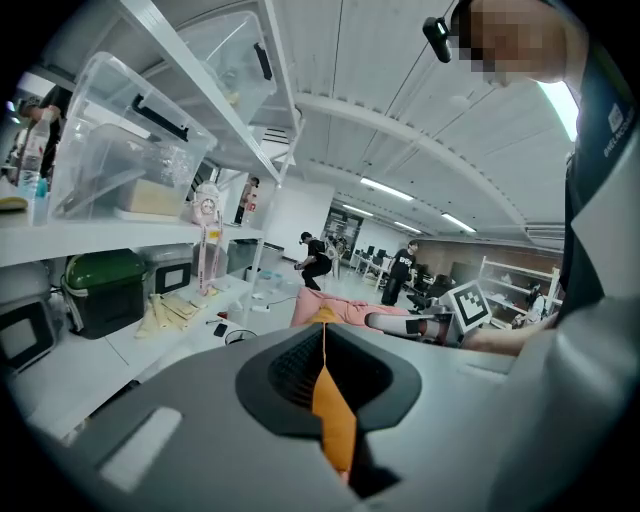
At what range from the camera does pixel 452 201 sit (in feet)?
9.569

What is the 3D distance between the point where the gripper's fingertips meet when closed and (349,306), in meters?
0.660

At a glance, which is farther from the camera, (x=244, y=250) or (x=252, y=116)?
(x=244, y=250)

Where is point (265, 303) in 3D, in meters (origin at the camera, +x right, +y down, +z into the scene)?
(-0.815, 0.765, 1.993)

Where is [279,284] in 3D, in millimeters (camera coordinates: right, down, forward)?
(-838, 672, 2798)

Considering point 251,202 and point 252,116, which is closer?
point 252,116

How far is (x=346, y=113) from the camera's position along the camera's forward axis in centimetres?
151.3

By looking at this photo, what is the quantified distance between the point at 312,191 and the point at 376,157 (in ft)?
8.150

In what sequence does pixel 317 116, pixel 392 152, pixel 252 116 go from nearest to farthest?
pixel 252 116, pixel 317 116, pixel 392 152

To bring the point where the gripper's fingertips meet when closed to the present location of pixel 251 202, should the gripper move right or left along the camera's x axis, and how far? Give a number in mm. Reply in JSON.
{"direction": "left", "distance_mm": 520}

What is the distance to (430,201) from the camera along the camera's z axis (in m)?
3.480

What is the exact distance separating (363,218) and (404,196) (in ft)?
7.007

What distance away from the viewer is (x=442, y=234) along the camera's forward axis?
4.519 metres

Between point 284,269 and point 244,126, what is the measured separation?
3556 mm

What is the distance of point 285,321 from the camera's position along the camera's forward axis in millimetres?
1771

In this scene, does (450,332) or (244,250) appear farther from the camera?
(244,250)

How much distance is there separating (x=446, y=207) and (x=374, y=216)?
2.286 metres

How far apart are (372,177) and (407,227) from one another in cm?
246.7

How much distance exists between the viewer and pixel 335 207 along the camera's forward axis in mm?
4984

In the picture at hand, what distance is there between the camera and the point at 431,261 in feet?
15.298

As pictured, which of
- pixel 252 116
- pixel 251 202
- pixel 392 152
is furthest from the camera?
pixel 392 152

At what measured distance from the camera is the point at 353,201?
15.954 ft

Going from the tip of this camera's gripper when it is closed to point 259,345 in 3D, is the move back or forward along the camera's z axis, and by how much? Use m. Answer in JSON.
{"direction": "back", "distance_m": 0.038}

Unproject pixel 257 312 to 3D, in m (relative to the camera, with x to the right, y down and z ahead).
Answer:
(-0.831, 0.799, 1.743)

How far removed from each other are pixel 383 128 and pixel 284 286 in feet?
9.813

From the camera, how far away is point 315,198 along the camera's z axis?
4.678 metres

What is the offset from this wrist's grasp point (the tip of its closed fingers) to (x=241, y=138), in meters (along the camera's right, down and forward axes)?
(-0.336, -0.501, 0.373)
